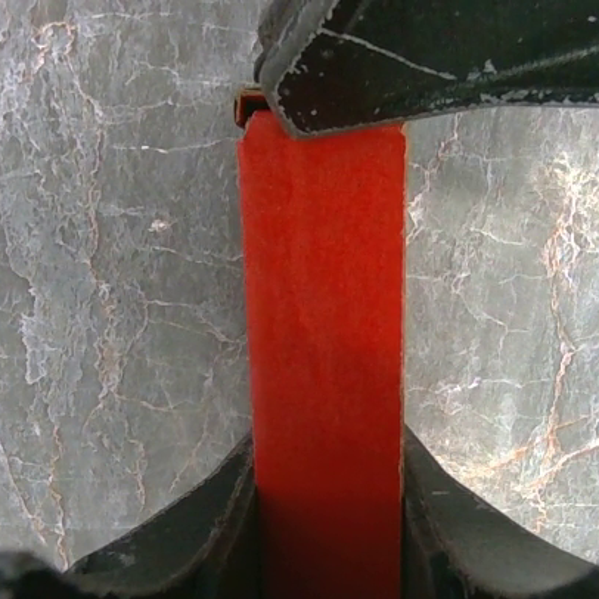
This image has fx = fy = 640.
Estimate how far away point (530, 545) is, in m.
0.08
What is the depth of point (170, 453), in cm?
18.8
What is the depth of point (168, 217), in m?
0.17
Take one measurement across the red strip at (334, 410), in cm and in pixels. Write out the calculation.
Real size ≈ 2.3 cm
Endpoints: (254, 410), (400, 410)
Size in the image = 400 - 254 = 146 px
